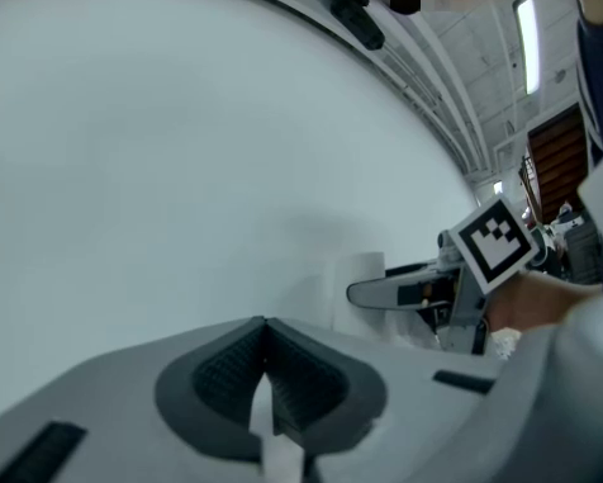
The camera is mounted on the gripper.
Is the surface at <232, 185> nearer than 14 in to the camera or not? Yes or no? Yes
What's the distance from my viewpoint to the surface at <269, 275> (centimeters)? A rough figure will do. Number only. 23
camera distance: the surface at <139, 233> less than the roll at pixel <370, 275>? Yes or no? Yes
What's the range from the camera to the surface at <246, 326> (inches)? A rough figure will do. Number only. 4
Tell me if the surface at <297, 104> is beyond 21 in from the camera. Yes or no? No
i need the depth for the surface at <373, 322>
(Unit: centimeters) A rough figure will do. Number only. 22
